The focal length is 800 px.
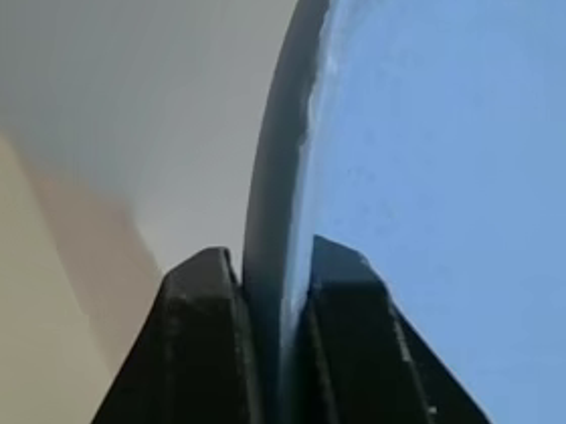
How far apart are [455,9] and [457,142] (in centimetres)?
2.3

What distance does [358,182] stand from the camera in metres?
0.12

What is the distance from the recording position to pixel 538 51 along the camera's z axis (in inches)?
6.39

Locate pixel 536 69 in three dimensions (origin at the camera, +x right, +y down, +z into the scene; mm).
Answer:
(48, -27, 162)

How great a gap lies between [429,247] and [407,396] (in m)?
0.07

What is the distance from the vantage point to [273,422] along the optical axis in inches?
2.88

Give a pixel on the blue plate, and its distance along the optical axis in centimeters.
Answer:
[550, 241], 16.1 centimeters

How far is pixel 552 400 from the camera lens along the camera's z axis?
154 mm

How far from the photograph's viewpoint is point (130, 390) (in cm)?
6.7

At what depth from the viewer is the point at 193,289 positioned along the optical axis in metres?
0.08

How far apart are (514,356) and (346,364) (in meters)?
0.09

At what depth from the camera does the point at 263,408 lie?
74 millimetres

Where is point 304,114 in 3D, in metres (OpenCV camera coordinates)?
(0.002, -0.010, 0.080)

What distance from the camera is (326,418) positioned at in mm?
67

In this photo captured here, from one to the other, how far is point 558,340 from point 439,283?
0.04 meters
